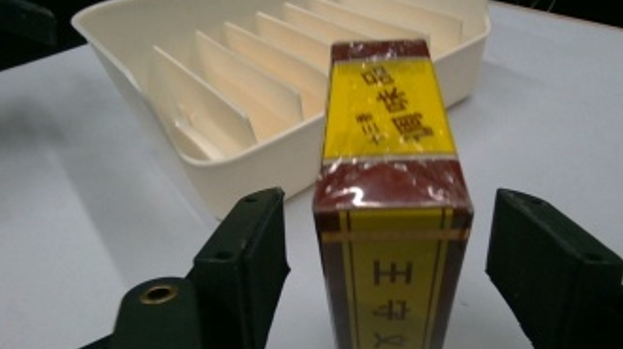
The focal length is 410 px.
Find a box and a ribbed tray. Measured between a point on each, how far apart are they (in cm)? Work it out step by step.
Box: pixel (387, 212), depth ≈ 5.9 cm
Ribbed tray: pixel (236, 166), depth ≈ 19.2 cm
Difference across the image ≈ 6.2 cm
Depth difference = 19.2 − 5.9 = 13.3 cm
Distance = √(difference across the image² + depth difference²) = √(6.2² + 13.3²) = 14.7 cm
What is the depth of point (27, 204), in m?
0.258
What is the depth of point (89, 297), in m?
0.203
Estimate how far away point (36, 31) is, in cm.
27.5
